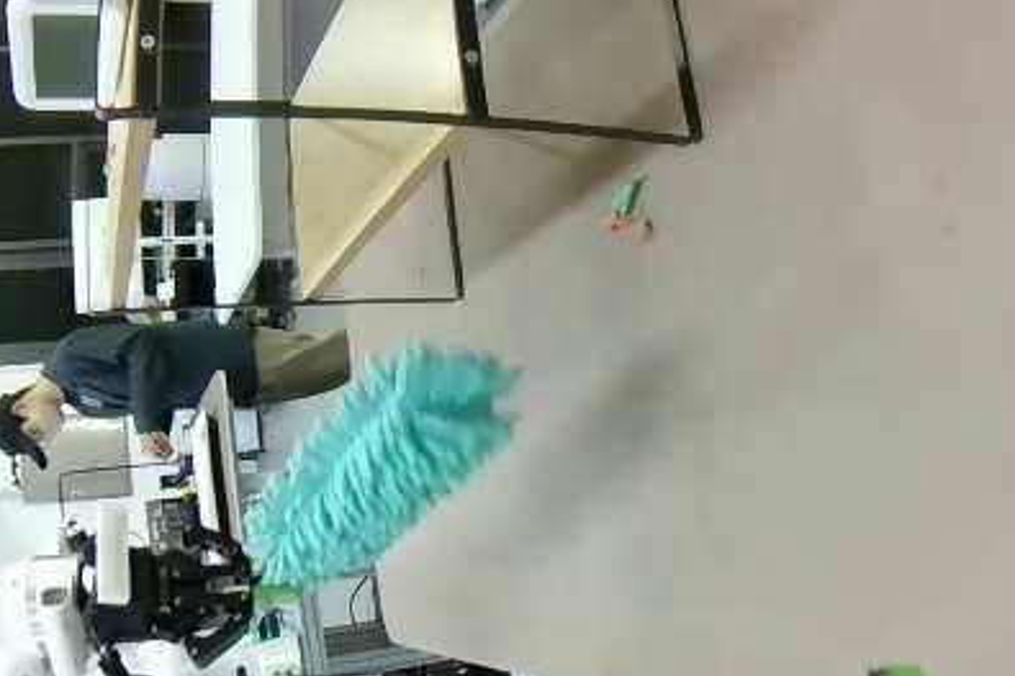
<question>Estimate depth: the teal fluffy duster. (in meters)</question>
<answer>0.554m</answer>
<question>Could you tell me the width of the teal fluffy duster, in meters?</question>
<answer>0.089m</answer>
